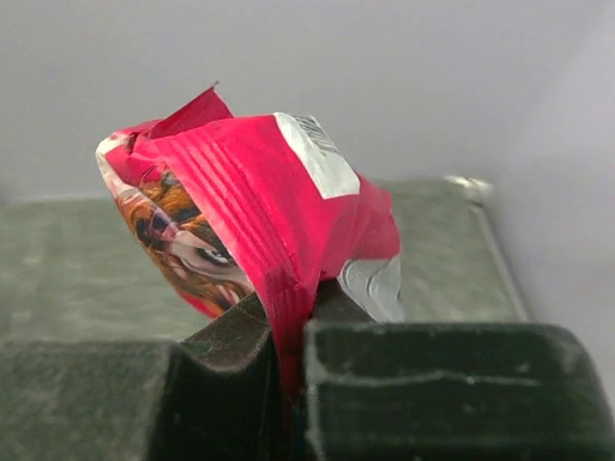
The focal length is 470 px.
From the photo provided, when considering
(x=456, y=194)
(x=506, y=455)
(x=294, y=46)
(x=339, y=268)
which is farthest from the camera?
(x=456, y=194)

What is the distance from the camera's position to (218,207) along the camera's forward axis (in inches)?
3.83

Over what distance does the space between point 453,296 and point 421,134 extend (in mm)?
224

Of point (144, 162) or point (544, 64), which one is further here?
point (544, 64)

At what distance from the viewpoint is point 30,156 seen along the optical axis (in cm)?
58.3

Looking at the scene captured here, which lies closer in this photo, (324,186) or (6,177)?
(324,186)

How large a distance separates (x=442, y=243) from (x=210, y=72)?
388mm

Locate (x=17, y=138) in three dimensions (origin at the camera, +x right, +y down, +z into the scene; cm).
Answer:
(-34.1, -10.9, 55.6)

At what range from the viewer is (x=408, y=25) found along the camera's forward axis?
0.488 m

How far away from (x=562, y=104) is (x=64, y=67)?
57.3 centimetres

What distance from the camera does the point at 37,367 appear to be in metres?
0.034

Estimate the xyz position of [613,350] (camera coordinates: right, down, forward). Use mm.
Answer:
(338, 132, 512)

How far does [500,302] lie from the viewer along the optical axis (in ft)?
2.046

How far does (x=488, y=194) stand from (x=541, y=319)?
20.8 cm

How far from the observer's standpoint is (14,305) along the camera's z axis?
55.9cm

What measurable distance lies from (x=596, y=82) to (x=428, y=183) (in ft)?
0.901

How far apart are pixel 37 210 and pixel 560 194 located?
0.679 m

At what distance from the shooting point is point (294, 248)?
0.322ft

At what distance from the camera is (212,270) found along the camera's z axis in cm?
13.1

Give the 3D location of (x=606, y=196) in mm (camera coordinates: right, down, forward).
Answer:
(330, -37, 505)

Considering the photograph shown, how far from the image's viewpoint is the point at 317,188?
0.360 ft

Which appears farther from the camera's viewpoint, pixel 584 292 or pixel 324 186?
pixel 584 292

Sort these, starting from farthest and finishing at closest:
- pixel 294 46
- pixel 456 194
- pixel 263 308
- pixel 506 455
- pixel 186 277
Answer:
pixel 456 194, pixel 294 46, pixel 186 277, pixel 263 308, pixel 506 455
